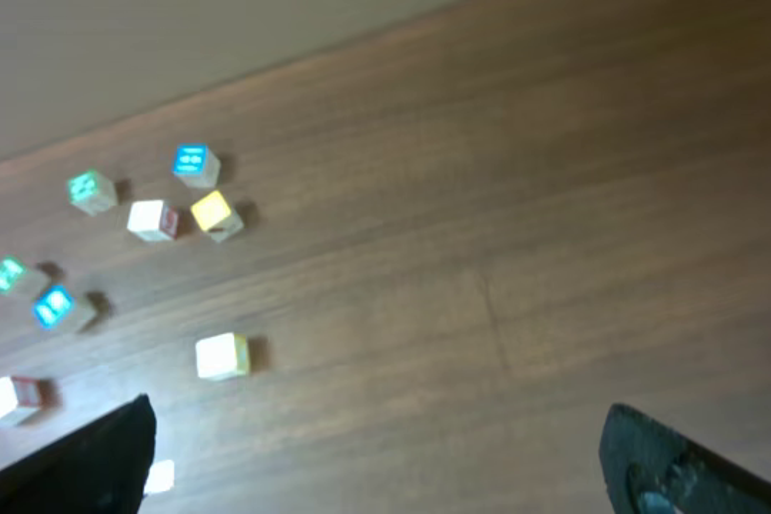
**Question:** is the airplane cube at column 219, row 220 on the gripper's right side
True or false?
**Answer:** False.

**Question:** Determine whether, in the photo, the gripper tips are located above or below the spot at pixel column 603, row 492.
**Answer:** Above.

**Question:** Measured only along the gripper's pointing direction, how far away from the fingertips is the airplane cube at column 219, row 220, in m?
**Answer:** Approx. 0.323 m.

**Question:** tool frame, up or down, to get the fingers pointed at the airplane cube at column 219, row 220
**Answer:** Down.

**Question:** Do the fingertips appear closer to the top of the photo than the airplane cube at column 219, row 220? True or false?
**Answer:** False.

